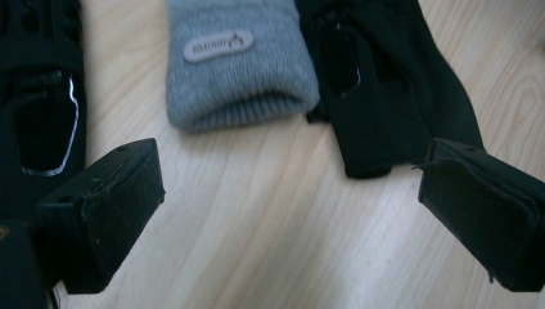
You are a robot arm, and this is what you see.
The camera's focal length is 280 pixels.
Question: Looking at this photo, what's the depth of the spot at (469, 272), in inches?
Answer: It's roughly 5.7 in from the lens.

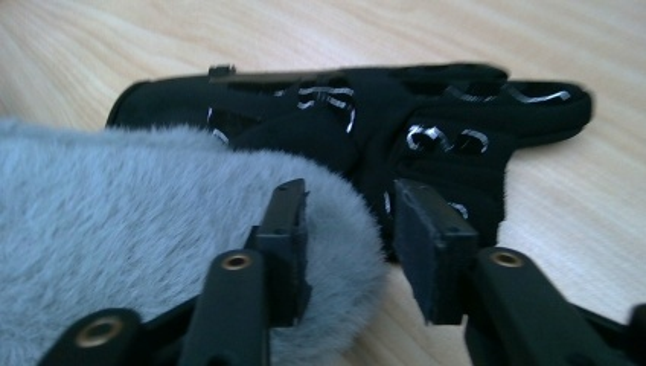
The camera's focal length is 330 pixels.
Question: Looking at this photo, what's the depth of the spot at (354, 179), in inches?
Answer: It's roughly 5.4 in from the lens.

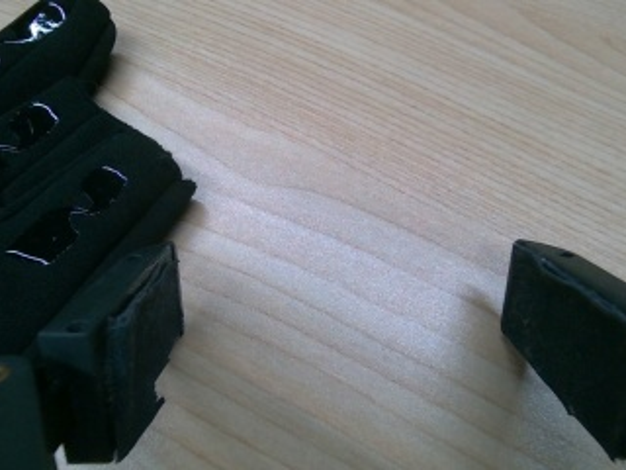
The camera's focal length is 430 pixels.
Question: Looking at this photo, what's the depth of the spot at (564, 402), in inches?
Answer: It's roughly 2.9 in from the lens.

